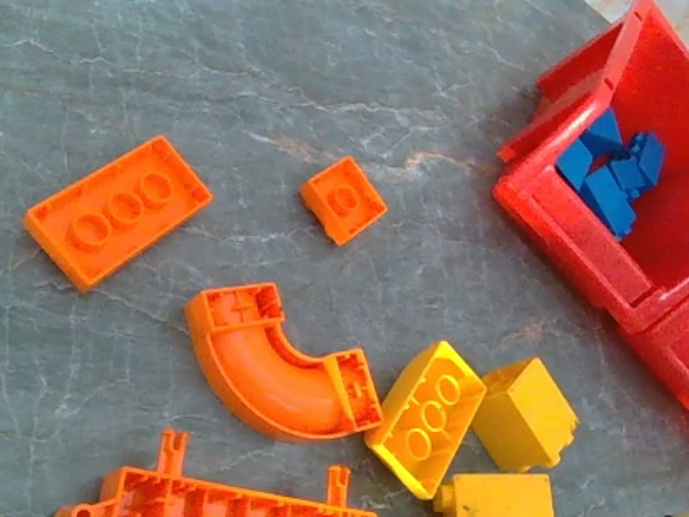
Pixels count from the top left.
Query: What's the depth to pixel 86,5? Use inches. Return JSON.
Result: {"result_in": 10.8}
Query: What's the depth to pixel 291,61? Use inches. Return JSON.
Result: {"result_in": 13.2}
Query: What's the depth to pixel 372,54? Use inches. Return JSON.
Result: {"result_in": 14.8}
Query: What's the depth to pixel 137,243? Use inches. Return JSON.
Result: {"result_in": 9.4}
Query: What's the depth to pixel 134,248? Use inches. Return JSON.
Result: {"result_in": 9.1}
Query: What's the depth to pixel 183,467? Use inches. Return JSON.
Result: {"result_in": 8.8}
